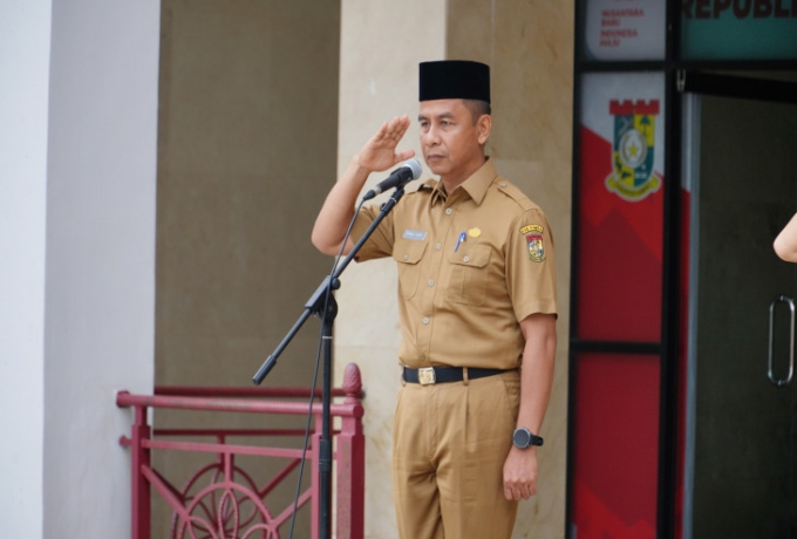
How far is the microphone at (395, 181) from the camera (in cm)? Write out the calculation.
Opposite edges: (363, 196), (421, 166)
True span parallel to the image plane ≈ 17.0 cm
Span in the image = √((421 - 363)² + (196 - 166)²) = 65 px
Focal length ≈ 2630 px
Distance = focal length · true span / span in the image = 2630 · 17.0 / 65 = 687.8 cm
